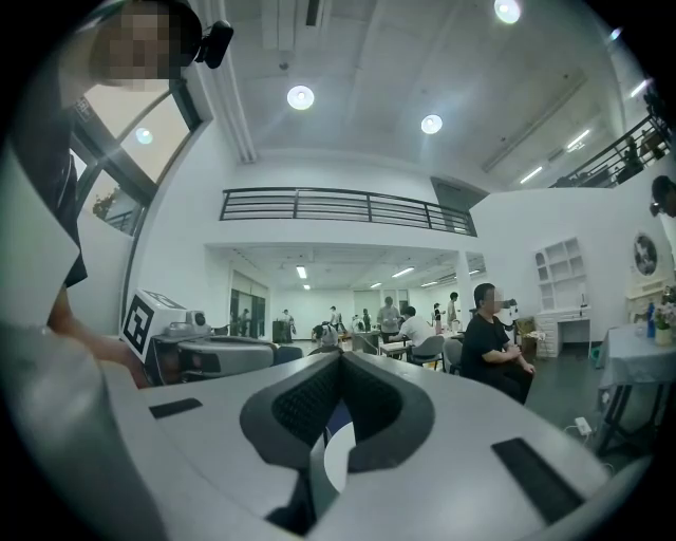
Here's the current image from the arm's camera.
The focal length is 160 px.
Prompt: Tell me the distance from the viewpoint to point (x=293, y=148). I need it in meters. A rough figure will do.
Response: 3.6 m or so.

Prompt: Give the depth of point (x=268, y=188) relative to the camera. I need it in meters. A rough figure will do.
Response: Around 3.3 m.

Prompt: Compute the depth of point (x=444, y=260) in camera coordinates. I need it in meters. A rough figure will do.
Response: Roughly 4.7 m from the viewpoint.

Prompt: Distance from point (x=229, y=185) to point (x=293, y=148), in meters? A rough figure will do.
Response: My estimate is 2.0 m.

Prompt: Where along the depth axis is point (x=229, y=185), counting from the camera, in meters? A rough figure will do.
Response: The depth is 3.3 m.

